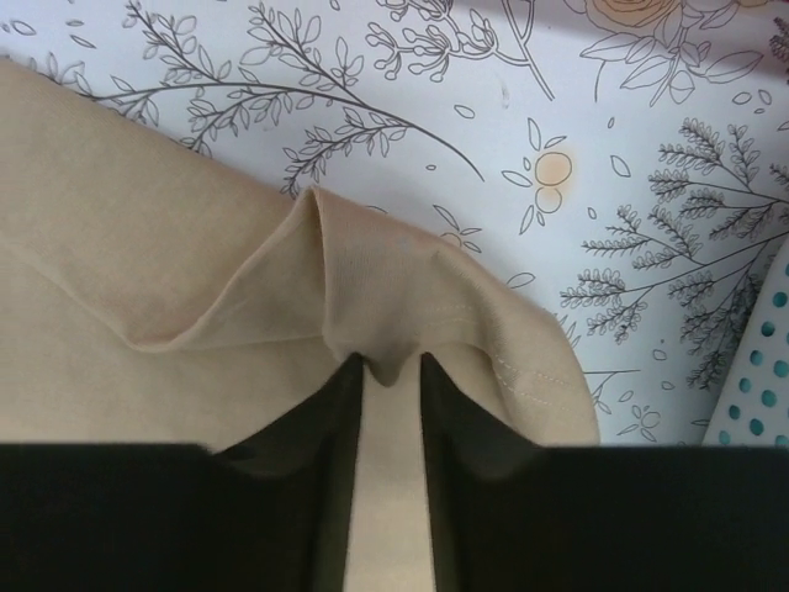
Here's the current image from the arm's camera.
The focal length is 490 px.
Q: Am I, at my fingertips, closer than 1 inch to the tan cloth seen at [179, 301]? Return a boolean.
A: false
